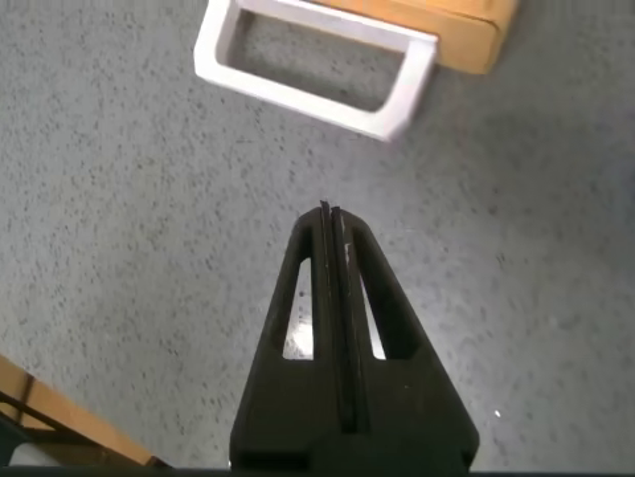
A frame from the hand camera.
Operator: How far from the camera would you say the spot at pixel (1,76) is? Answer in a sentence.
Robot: The distance between the lens and the spot at pixel (1,76) is 37.3 cm.
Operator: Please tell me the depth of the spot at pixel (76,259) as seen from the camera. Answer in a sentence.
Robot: From the viewpoint of this photo, the spot at pixel (76,259) is 35.7 cm away.
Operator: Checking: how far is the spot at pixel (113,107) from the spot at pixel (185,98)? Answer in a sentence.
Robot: The vector from the spot at pixel (113,107) to the spot at pixel (185,98) has a length of 6.9 cm.
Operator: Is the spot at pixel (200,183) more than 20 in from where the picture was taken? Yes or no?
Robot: no
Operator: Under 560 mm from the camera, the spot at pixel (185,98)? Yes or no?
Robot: yes
